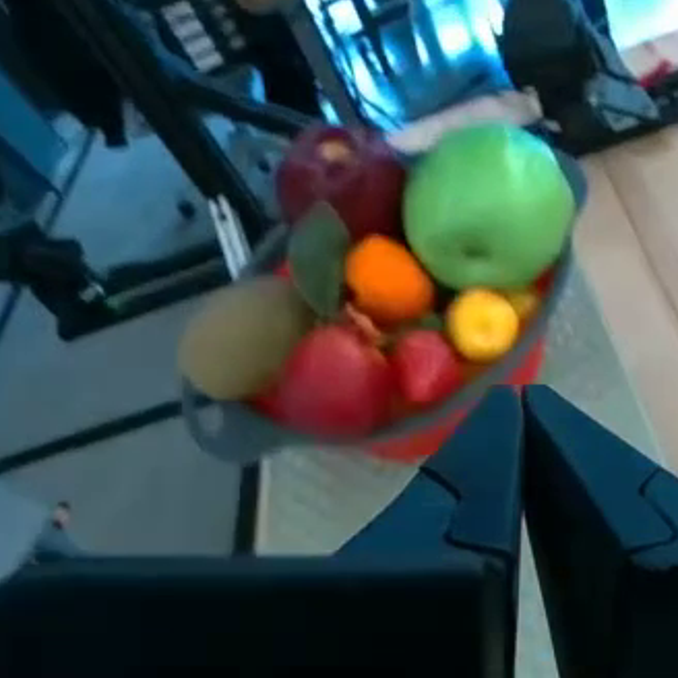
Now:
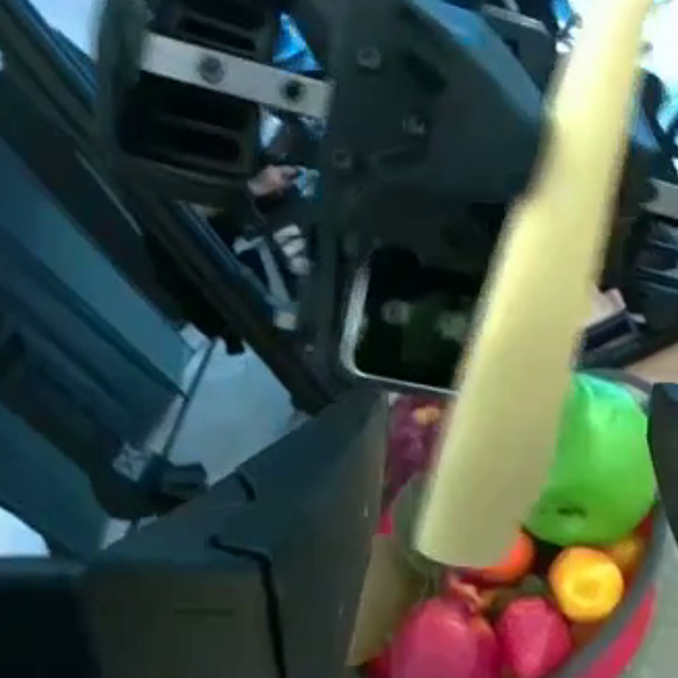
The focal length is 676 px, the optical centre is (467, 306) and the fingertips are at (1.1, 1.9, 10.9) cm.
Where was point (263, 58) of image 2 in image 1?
out of view
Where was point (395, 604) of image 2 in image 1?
[288, 340]
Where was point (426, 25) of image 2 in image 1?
out of view
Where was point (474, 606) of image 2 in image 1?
[370, 335]
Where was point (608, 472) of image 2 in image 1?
[519, 209]
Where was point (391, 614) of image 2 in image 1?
[283, 349]
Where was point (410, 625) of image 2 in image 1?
[302, 348]
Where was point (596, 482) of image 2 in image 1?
[505, 220]
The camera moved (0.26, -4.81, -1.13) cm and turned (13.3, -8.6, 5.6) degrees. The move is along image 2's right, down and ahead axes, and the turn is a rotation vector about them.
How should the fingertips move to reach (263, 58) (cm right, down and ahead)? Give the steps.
In image 1: out of view, so can't triangulate
Depth by eye ≈ 17.4 cm
Right of the camera = (x - centre x) * depth / focal length = (263 - 467) * 17.4 / 676 = -5.3 cm
Down from the camera = (y - centre y) * depth / focal length = (58 - 306) * 17.4 / 676 = -6.4 cm
From the fingertips = (right, down, depth) - fingertips = (-5.3, -6.4, 17.4) - (1.1, 1.9, 10.9) = (-6.4, -8.3, 6.5) cm
Would the fingertips close on that exact spot? no
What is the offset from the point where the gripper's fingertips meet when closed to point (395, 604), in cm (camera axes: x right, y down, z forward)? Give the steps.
In image 1: (288, 340)
Lens distortion: small
With the camera's turn undone = (288, 340) rotated by (-13.3, 8.6, -5.6) degrees = (400, 512)
Parallax in y = 512 - 604 = -92 px
Pixels from centre = 512 - 306 = 206 px
Depth = (focal length * move down - pixels from centre * move ahead) / parallax = (676 * (-4.81) - 206 * (-1.13)) / (-92) = (-3251.56 - (-232.78)) / (-92) = -3018.78 / (-92) = 32.8 cm
Right of the camera = (x - centre x) * depth / focal length = (395 - 467) * 32.8 / 676 = -3.5 cm
Down from the camera = (y - centre y) * depth / focal length = (604 - 306) * 32.8 / 676 = 14.5 cm
From the fingertips = (right, down, depth) - fingertips = (-3.5, 14.5, 32.8) - (1.1, 1.9, 10.9) = (-4.6, 12.6, 21.9) cm
Would the fingertips close on that exact spot? no
